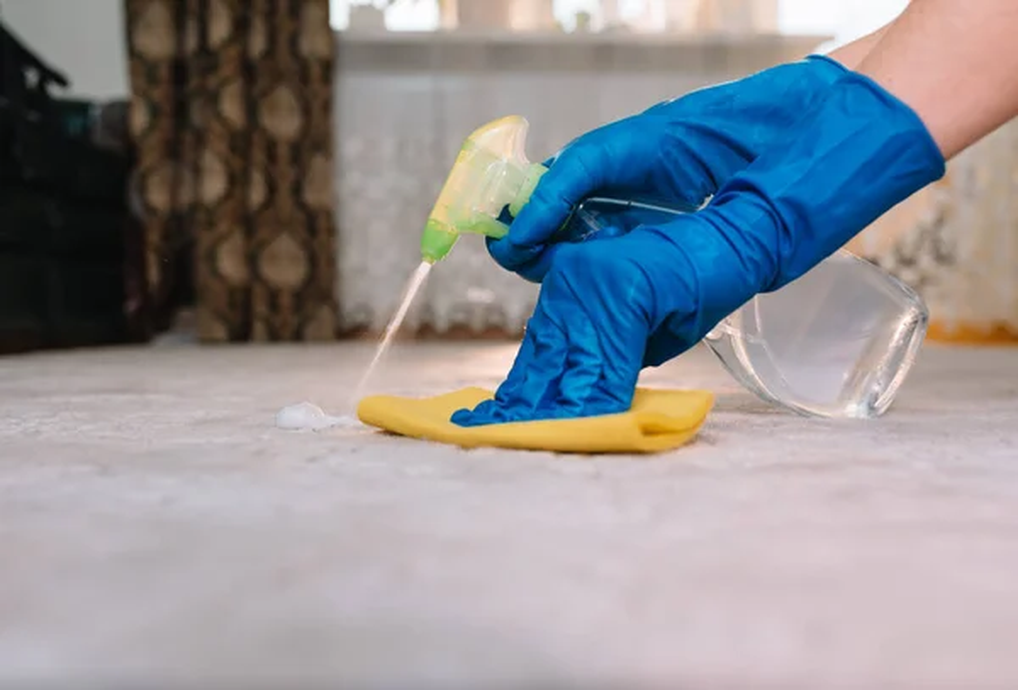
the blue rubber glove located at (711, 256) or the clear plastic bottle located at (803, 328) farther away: the clear plastic bottle
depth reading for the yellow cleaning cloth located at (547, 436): 584 millimeters
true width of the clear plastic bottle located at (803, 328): 82 millimeters
